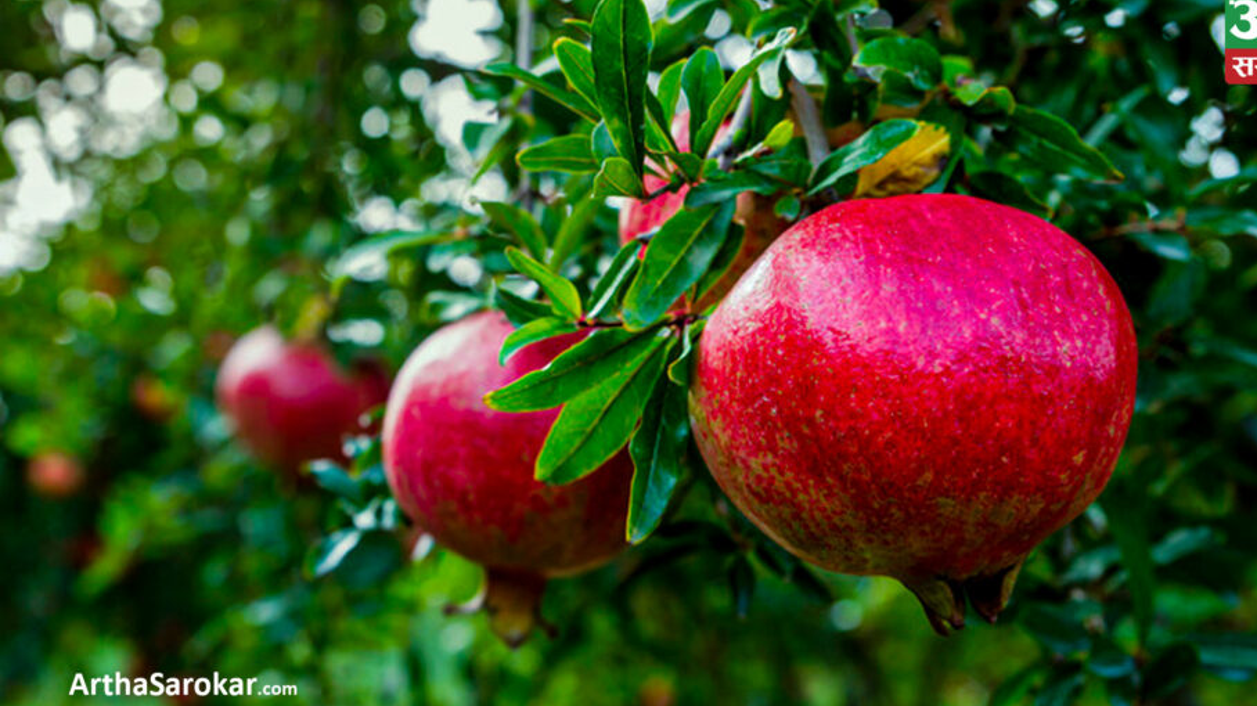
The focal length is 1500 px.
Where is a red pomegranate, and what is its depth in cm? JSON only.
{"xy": [917, 391], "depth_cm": 30.0}
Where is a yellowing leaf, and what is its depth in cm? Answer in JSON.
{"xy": [906, 165], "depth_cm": 35.6}
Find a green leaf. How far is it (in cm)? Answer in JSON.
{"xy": [623, 68], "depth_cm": 32.5}
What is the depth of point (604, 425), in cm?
34.2
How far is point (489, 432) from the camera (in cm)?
39.2
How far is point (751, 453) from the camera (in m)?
0.318
